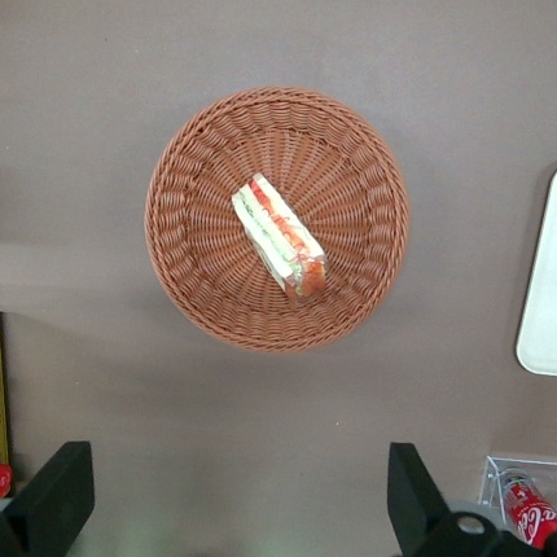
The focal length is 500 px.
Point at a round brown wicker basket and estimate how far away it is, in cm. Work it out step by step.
Position in the image: (325, 159)
Edge pixels: (184, 126), (370, 312)
Size in the image = sqrt((370 - 184)^2 + (312 - 126)^2) = 263 px
Real size: about 29.0 cm
Distance from the camera = focal length * real size / size in the image = 500 * 29.0 / 263 = 55.1 cm
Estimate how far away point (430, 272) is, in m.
0.616
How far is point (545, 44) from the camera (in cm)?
55.8
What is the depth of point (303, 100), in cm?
52.7
